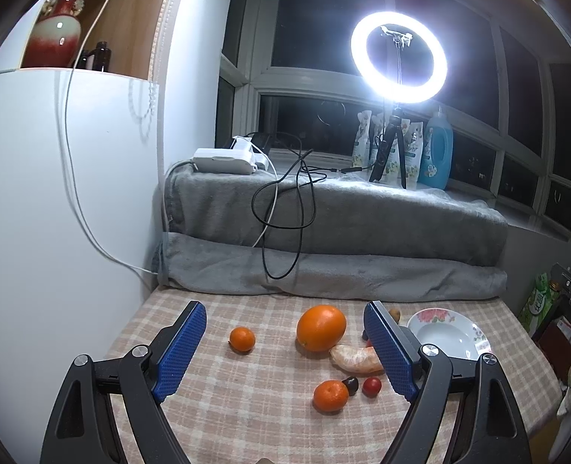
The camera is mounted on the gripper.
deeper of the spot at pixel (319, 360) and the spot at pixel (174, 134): The spot at pixel (174, 134).
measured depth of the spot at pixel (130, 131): 0.287 m.
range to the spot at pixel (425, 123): 0.947 m.
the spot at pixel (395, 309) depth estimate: 0.358 m.
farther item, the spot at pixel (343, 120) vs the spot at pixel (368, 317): The spot at pixel (343, 120).
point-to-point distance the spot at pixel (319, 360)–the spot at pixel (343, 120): 1.098 m.
